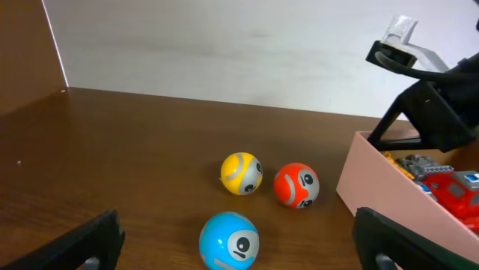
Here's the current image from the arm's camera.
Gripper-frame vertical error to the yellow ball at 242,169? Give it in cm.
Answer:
Down by 10.7cm
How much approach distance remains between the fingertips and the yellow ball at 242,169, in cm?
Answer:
Approximately 19.7cm
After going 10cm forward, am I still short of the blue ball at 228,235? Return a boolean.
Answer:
False
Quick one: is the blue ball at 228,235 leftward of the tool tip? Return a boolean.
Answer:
True
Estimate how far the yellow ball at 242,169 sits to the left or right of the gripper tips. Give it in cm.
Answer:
Right by 0.2cm
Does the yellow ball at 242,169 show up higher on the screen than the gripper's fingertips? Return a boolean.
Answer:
True
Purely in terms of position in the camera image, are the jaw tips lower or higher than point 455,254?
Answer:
Higher
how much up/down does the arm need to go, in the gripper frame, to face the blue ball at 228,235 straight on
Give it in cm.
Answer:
Down by 10.6cm
